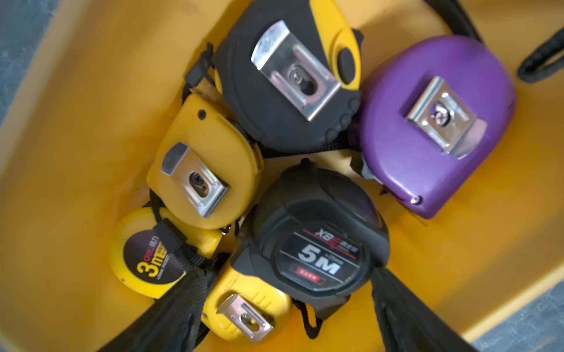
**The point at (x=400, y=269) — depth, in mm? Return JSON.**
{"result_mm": 112}

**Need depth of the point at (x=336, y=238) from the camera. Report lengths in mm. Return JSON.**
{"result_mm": 89}

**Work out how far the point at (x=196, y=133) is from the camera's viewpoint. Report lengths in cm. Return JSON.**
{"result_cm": 9.6}

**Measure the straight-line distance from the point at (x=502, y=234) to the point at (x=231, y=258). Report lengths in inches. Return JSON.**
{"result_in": 5.1}

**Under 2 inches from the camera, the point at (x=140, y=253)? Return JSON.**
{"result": false}

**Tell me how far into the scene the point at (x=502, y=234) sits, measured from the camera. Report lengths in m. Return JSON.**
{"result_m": 0.089}

